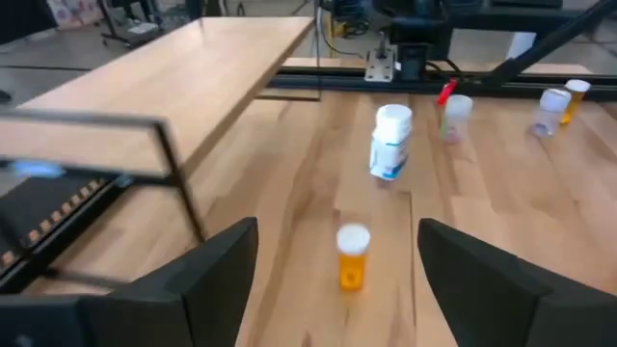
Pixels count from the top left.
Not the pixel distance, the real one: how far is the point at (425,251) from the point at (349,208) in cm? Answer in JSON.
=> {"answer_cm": 25.3}
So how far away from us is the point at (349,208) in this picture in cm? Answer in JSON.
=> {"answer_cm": 35.3}
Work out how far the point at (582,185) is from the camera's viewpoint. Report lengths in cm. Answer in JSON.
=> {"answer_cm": 35.8}
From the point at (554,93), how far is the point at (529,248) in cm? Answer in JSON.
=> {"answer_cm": 24.8}
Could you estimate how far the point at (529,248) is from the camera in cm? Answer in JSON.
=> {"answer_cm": 29.9}
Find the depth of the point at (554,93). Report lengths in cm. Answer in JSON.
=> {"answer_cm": 41.8}
